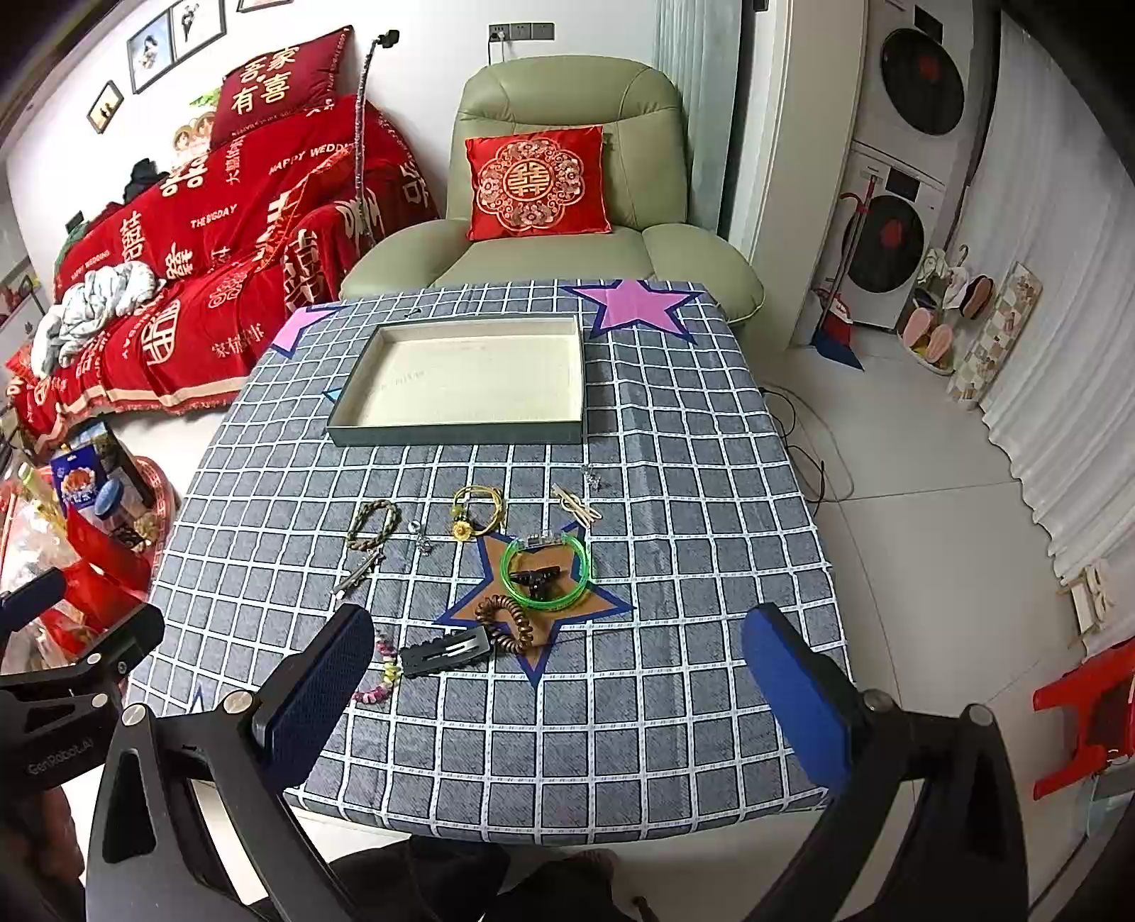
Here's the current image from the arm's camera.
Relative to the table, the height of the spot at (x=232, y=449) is 0.000 metres.
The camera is 0.348 metres above the table.
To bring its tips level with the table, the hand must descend 0.222 metres.
